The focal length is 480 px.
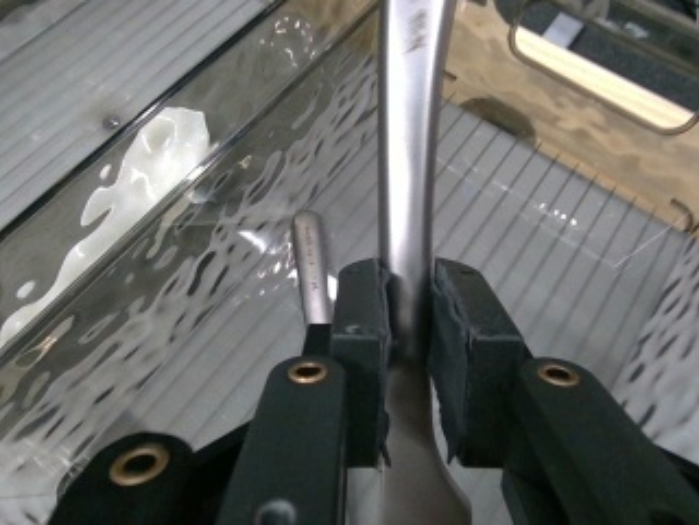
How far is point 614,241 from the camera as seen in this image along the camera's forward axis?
0.698ft

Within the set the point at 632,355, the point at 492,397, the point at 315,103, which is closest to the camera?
the point at 492,397

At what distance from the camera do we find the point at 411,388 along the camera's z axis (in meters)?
0.088

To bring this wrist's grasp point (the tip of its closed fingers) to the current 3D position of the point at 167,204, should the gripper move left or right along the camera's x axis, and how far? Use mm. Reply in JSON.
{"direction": "left", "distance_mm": 62}

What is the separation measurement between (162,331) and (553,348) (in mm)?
152

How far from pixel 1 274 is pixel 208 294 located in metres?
0.069

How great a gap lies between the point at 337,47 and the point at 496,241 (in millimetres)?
108

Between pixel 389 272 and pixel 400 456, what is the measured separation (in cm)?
3.4

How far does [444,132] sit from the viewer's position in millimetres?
236

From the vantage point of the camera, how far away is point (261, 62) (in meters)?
0.168

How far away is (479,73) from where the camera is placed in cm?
23.2

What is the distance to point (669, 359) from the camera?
161 millimetres

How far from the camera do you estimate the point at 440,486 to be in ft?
0.287

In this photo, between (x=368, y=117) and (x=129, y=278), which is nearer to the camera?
(x=129, y=278)

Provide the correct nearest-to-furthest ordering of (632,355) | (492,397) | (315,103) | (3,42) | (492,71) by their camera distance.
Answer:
(492,397), (315,103), (632,355), (492,71), (3,42)

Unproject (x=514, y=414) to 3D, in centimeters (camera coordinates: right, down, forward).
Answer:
(2.4, 2.2, 6.9)

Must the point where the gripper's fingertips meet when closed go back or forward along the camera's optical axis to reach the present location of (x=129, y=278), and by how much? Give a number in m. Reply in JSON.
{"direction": "forward", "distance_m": 0.025}

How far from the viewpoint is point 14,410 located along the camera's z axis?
13.1 cm

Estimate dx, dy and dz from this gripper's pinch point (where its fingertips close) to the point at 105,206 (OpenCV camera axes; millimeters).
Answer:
(-86, -24, 35)

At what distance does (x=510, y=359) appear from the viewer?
6.9 cm

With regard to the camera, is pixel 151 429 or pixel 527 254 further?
pixel 527 254

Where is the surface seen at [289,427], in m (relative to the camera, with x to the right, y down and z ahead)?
(-0.007, 0.020, 0.056)

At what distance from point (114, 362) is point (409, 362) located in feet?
0.367

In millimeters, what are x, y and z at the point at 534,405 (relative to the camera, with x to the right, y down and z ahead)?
(24, 18, 61)

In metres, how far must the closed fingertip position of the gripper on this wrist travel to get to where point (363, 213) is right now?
0.107

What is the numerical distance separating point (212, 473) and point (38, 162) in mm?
219

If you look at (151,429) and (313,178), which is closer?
(151,429)
